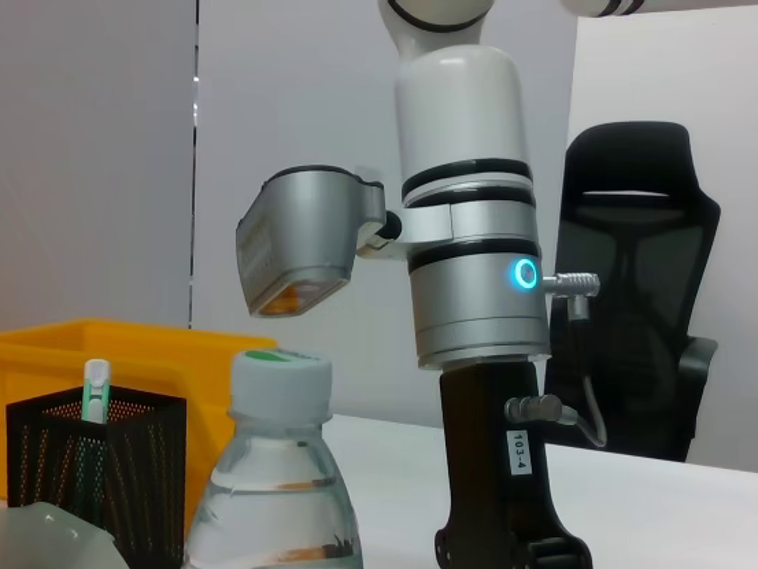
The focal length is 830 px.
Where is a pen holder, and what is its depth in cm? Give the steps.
Position in the image: (117, 473)
Endpoints: (7, 492), (182, 492)
Size in the image = 182 − 7 = 175 px
Real size ≈ 9.6 cm
Depth = focal length × real size ÷ size in the image = 830 × 9.6 ÷ 175 = 45.5 cm
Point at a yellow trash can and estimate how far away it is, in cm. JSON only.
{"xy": [25, 364], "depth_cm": 57.8}
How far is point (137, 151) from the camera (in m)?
0.840
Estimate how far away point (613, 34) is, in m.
2.256
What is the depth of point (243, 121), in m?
0.921
